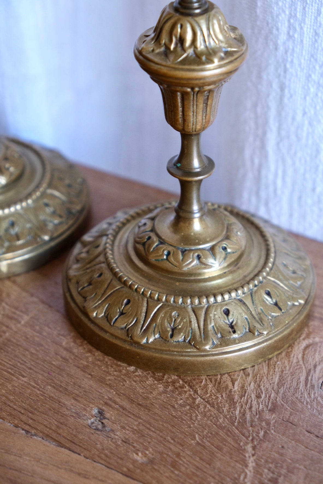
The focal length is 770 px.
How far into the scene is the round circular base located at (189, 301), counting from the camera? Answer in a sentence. Looking through the camera, the round circular base located at (189, 301) is about 38.0 centimeters away.
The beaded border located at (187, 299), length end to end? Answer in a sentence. The true length of the beaded border located at (187, 299), not its pixel size, is 8.5 centimeters.
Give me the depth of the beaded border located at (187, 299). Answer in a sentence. The distance from the camera to the beaded border located at (187, 299) is 38.0 centimeters.
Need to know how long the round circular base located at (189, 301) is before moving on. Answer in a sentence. Measured end to end, the round circular base located at (189, 301) is approximately 12.4 centimeters.
